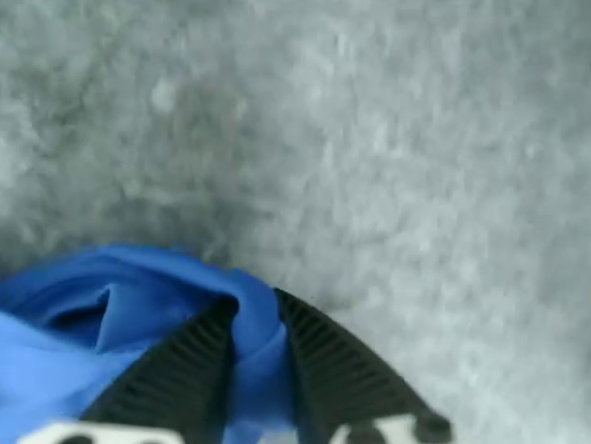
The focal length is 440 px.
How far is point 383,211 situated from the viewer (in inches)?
5.58

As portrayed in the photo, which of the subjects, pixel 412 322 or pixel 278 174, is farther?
pixel 412 322

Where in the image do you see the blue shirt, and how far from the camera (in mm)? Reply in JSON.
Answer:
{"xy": [74, 313], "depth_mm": 125}

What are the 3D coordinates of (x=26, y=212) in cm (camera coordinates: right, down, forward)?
(-8.7, -0.3, 14.2)

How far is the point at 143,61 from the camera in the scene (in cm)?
12.3

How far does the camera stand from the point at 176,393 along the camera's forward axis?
0.087 m

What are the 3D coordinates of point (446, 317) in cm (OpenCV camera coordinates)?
(5.5, 3.5, 15.9)

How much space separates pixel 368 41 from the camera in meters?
0.120

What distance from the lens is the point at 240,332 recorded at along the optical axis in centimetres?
11.1

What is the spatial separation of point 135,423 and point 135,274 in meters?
0.054

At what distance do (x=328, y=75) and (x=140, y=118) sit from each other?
56mm

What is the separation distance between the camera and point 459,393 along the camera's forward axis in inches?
6.91

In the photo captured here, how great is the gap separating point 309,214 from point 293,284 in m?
0.027

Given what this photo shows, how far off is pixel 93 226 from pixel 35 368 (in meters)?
0.048

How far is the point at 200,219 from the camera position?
0.470 ft

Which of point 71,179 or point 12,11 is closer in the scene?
point 12,11

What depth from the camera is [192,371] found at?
93 mm
